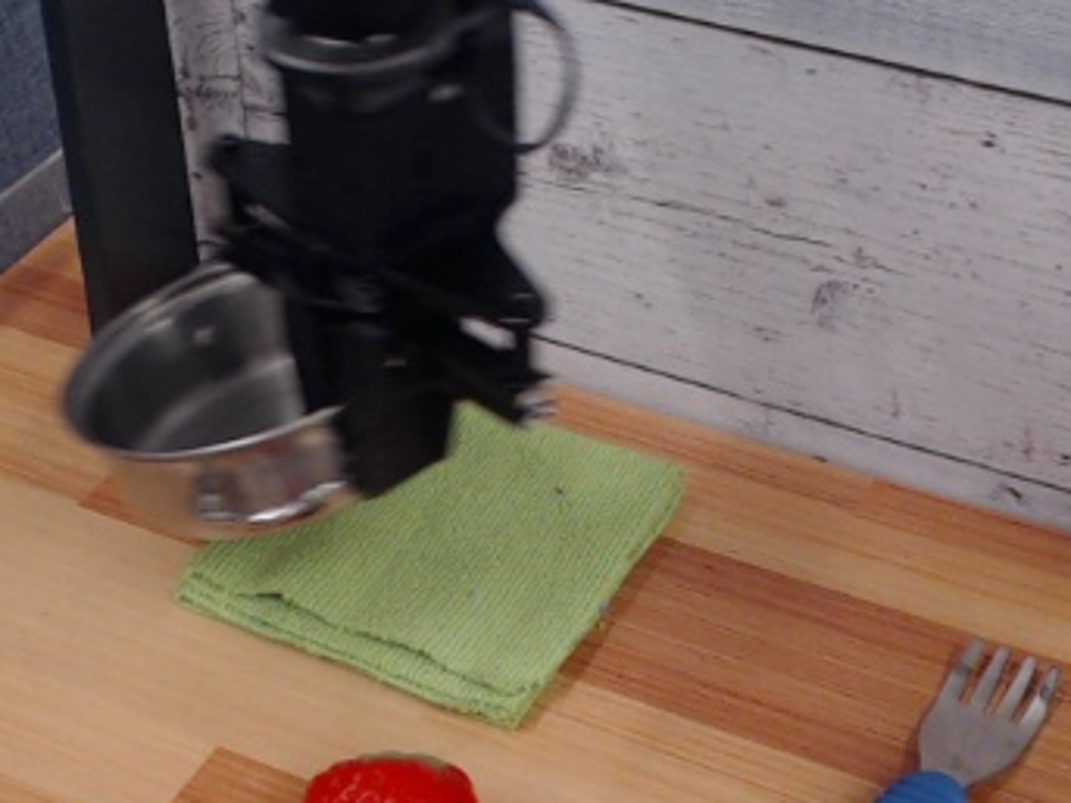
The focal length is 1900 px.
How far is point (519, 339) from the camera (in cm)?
39.9
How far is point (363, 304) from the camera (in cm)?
42.6
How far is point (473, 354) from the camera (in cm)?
41.1
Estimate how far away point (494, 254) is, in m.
0.407
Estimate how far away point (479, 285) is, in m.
0.398
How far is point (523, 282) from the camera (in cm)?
39.9
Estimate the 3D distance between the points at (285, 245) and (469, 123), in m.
0.061
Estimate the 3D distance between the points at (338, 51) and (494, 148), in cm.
5.0
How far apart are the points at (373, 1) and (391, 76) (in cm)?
1.4
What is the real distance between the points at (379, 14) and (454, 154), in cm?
4.2
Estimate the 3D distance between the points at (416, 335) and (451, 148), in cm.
4.0
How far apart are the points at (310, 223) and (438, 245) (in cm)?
2.9
